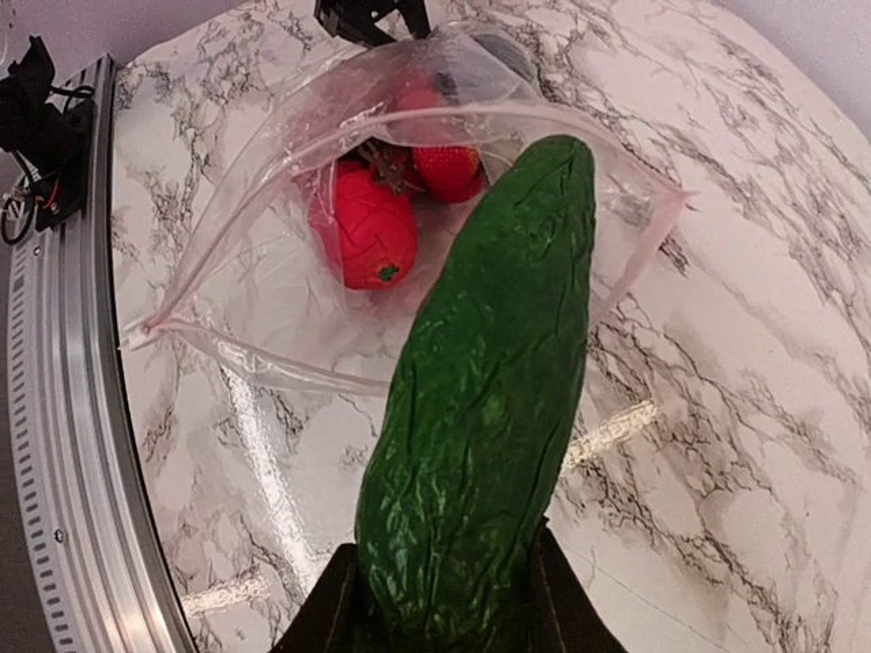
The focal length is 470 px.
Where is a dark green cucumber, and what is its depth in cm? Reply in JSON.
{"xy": [487, 380], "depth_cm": 8.2}
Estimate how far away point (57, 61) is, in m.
0.461
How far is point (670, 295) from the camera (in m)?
0.271
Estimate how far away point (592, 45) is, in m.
0.366
